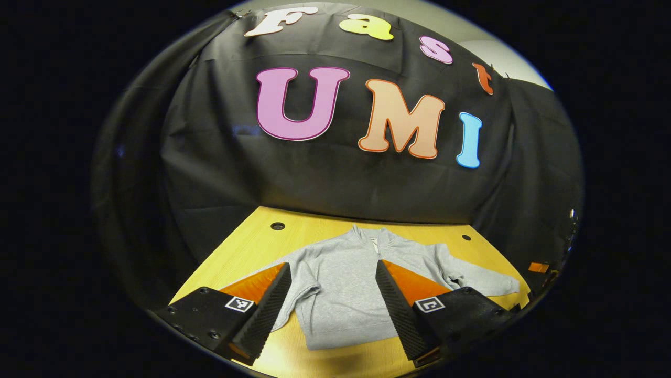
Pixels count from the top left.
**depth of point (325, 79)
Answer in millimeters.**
I'd say 435 millimeters.

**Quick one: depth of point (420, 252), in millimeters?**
472 millimeters.

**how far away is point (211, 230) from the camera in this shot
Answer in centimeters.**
That's 57.1 centimeters.

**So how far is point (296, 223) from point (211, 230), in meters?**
Roughly 0.406 meters in a straight line.

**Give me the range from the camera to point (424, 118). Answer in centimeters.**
49.2 centimeters.

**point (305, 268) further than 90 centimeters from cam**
No.

